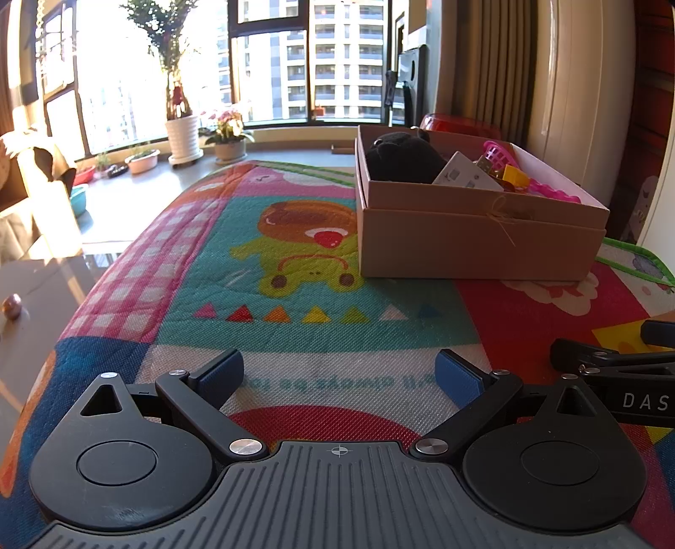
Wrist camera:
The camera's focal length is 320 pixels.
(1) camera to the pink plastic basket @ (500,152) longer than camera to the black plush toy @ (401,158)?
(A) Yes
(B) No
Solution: A
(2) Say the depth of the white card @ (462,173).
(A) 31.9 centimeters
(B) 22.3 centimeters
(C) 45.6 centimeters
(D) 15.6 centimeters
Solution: B
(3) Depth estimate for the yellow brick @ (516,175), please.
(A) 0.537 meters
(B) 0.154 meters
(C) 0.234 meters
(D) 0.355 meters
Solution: C
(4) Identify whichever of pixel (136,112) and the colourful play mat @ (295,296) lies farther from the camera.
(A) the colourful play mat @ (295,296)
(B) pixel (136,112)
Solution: B
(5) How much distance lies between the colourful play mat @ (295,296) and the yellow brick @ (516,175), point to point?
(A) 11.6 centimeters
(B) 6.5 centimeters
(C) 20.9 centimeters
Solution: C
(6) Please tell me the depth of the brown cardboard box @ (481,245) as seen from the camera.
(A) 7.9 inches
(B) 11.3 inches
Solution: A
